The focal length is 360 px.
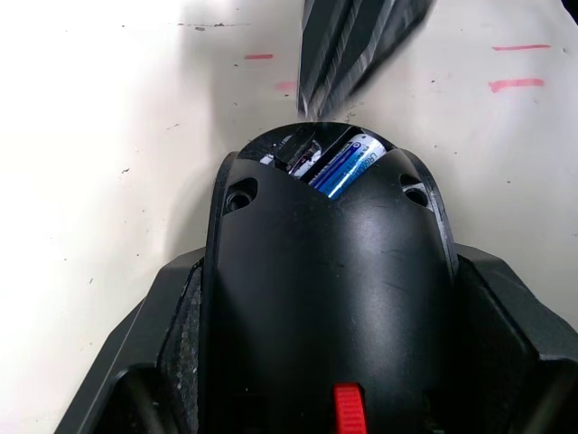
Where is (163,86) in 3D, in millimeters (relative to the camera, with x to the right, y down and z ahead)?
(-48, -50, 135)

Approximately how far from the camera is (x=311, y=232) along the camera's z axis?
0.078 m

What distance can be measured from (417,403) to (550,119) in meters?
0.114

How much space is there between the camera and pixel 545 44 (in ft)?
0.463

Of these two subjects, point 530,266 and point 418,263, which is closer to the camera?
point 418,263

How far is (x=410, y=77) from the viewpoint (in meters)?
0.135

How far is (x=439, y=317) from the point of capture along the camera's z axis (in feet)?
0.240

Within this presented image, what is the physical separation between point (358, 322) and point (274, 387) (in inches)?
0.80

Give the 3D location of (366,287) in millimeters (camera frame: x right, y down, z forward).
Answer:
(16, 14, 74)

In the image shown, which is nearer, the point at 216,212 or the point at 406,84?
the point at 216,212

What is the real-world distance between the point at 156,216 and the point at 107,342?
54 mm

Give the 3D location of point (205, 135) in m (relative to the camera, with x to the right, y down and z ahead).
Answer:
(-0.030, -0.029, 0.124)

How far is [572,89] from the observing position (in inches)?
5.12

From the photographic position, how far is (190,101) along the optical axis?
0.432 feet

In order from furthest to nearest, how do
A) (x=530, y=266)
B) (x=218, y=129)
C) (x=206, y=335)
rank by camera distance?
1. (x=218, y=129)
2. (x=530, y=266)
3. (x=206, y=335)

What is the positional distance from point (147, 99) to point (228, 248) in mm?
85

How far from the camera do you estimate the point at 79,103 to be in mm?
132

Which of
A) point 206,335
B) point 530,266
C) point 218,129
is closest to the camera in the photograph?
point 206,335

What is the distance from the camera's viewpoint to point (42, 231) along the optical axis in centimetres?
10.8

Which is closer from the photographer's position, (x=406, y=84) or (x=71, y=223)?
(x=71, y=223)

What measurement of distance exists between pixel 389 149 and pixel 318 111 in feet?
0.070

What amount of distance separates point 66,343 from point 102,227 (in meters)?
0.034

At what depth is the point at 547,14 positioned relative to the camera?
14.9 cm
